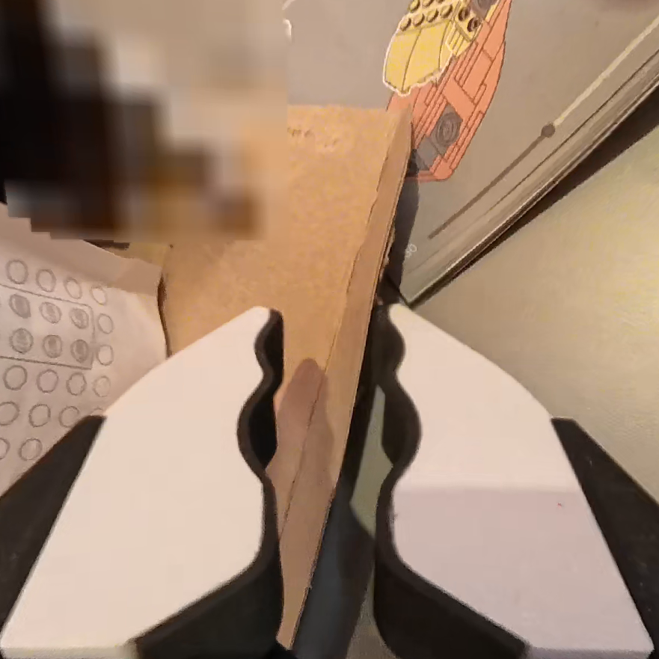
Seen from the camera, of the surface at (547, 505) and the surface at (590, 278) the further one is the surface at (590, 278).
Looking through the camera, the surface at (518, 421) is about 3.6 inches away.
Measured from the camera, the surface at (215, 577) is 2.7 inches away.
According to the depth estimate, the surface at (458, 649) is 2.6 inches from the camera.
